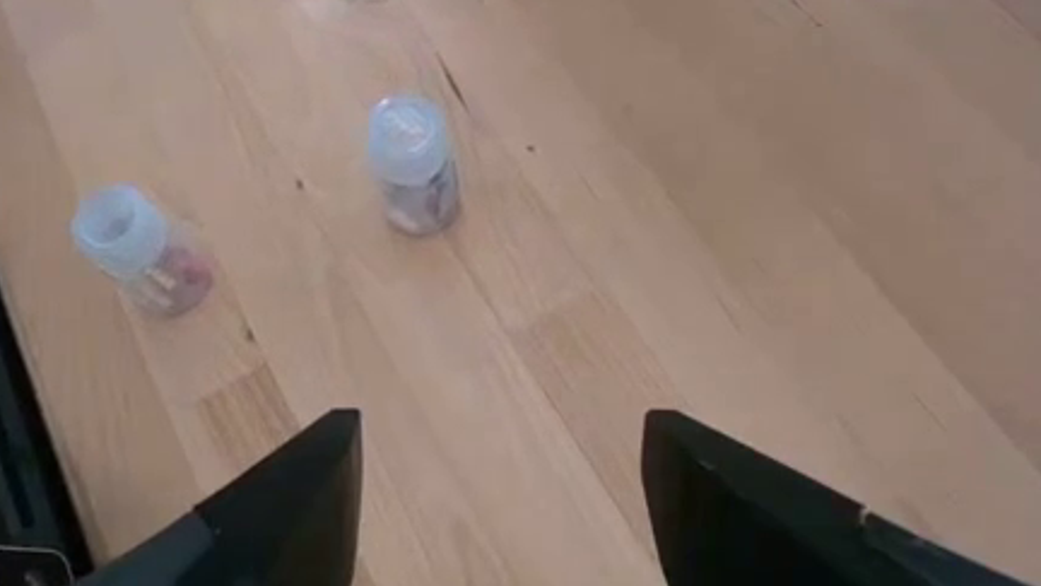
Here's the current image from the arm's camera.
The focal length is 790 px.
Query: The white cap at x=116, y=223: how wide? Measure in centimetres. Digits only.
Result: 3.6
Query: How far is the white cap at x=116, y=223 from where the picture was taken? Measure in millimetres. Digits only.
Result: 300
